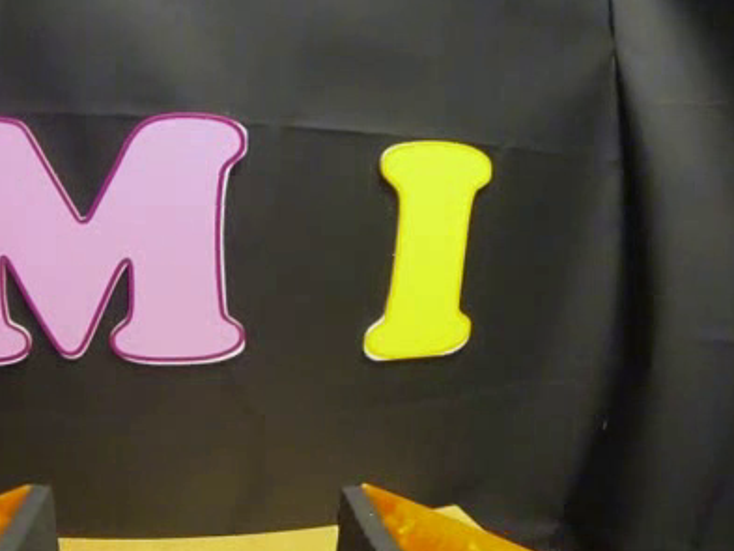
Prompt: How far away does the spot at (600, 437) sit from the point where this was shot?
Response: about 979 mm

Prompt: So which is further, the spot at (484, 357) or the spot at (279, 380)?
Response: the spot at (484, 357)

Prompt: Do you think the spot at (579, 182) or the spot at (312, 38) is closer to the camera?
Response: the spot at (312, 38)

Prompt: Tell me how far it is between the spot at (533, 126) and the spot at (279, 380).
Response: about 537 mm

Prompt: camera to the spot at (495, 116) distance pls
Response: about 795 mm

